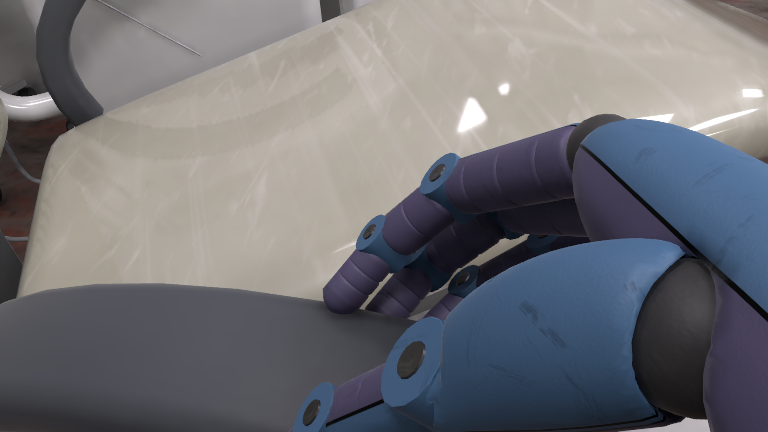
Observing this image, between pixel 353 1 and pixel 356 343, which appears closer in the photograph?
pixel 356 343

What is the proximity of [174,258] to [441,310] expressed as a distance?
0.341m

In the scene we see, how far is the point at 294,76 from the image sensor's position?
2.124 feet

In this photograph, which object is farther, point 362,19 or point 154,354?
point 362,19

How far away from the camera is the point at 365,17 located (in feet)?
2.297

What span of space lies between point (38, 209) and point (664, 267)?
0.650 metres

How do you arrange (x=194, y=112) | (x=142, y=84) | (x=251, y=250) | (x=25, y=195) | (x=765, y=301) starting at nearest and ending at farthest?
(x=765, y=301)
(x=251, y=250)
(x=194, y=112)
(x=142, y=84)
(x=25, y=195)

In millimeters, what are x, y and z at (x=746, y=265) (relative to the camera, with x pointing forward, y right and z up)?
(76, 45, -6)

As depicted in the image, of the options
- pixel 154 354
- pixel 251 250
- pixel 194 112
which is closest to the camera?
pixel 154 354

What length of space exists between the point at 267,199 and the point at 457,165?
35.9cm

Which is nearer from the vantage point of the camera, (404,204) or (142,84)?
(404,204)

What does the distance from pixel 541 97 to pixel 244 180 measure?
0.877 feet

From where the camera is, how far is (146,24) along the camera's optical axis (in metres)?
0.860

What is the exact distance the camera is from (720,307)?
0.249ft

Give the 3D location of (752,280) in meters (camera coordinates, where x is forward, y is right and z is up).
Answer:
(0.074, 0.045, -0.008)

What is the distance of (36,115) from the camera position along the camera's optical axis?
92.1 cm

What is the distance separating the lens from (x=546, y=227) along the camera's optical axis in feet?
0.566

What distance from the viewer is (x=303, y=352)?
7.36 inches

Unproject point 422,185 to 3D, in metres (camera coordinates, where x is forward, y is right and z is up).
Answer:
(0.184, 0.012, 0.009)

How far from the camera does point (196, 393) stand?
18.1 centimetres

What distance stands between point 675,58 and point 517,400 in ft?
1.662

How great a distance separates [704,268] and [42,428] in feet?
0.715

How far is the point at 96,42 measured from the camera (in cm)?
86.7
